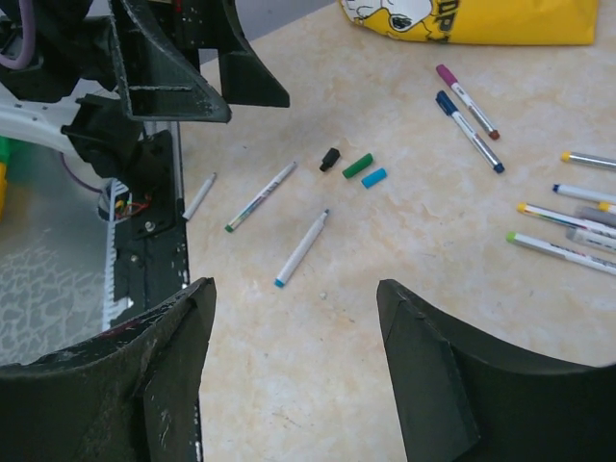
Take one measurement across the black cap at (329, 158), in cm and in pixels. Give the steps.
True span ≈ 3.3 cm
Edges: (321, 170), (336, 150)
Span in pixels = sqrt((336 - 321)^2 + (170 - 150)^2) = 25 px
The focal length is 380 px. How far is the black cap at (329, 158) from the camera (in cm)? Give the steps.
Depth = focal length * true span / span in pixels = 380 * 3.3 / 25 = 50.2 cm
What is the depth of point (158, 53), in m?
0.28
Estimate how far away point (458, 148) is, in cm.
45.1
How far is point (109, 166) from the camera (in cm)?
48.6
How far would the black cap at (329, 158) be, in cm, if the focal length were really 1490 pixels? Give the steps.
Depth = focal length * true span / span in pixels = 1490 * 3.3 / 25 = 196.7 cm
